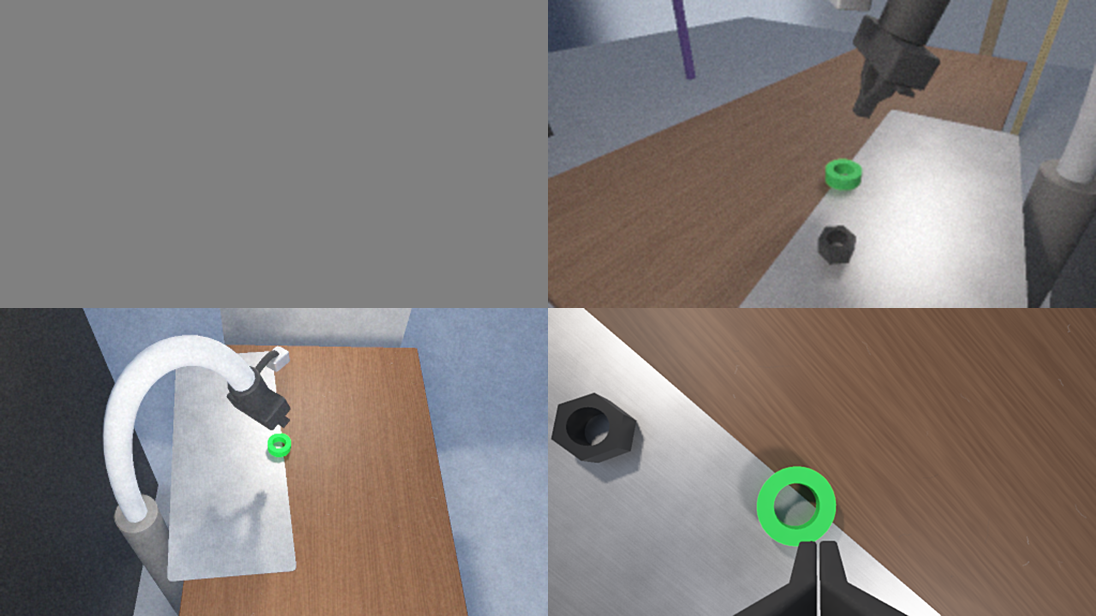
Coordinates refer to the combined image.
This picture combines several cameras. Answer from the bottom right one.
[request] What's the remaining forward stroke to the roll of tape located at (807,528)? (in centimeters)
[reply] 8.3 cm.
